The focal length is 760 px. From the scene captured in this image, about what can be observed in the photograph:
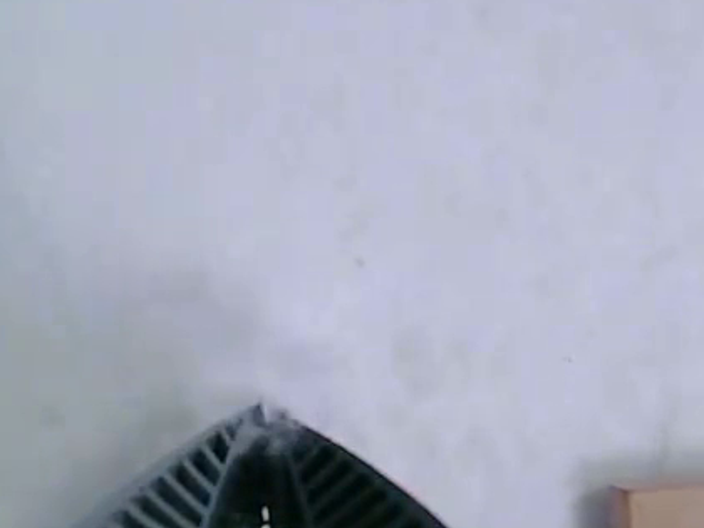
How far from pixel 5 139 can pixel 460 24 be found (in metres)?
0.089

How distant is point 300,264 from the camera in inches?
5.68

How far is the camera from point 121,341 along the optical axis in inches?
5.51

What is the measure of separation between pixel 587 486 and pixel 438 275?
4.7 cm

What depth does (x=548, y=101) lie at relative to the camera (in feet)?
0.498

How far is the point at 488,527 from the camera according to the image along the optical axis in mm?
143

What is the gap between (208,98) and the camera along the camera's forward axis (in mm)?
145

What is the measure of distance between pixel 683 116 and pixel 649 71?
0.011 metres

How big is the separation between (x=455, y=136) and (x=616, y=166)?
31 mm

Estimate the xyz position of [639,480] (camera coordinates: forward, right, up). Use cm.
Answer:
(14.6, 5.3, -4.0)

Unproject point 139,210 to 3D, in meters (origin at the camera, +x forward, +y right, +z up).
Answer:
(0.142, -0.040, 0.010)

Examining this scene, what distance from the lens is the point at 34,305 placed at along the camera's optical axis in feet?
0.455

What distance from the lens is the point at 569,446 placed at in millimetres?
145

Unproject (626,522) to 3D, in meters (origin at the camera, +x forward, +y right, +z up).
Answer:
(0.139, 0.048, -0.046)

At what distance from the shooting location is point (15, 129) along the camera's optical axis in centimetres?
14.0

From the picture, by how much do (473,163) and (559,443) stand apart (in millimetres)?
55

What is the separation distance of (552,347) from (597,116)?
0.045 metres

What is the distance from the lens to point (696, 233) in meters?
0.153
